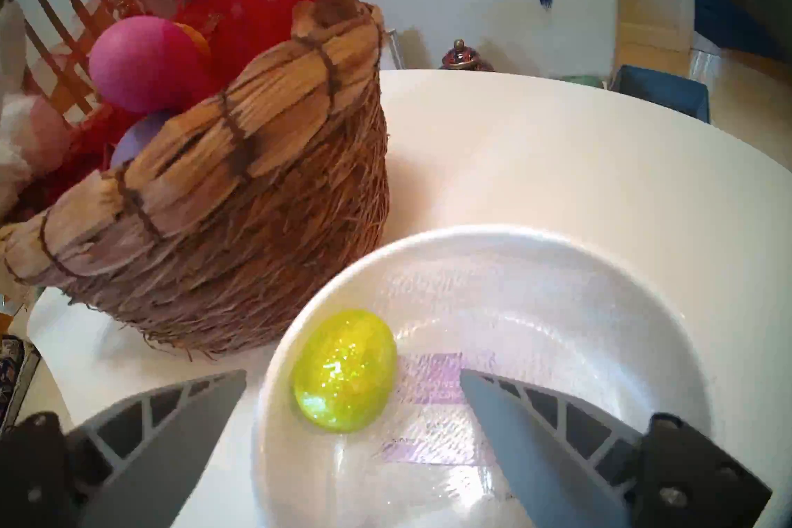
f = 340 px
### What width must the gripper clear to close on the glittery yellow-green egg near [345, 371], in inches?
1.4 inches

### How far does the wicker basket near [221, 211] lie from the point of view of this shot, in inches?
4.6 inches

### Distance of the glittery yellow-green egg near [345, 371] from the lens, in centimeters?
11.0 centimeters

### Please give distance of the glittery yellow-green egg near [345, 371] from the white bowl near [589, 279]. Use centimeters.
8.9 centimeters

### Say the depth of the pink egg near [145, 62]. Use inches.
4.4 inches

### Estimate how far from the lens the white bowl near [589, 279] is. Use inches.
4.3 inches

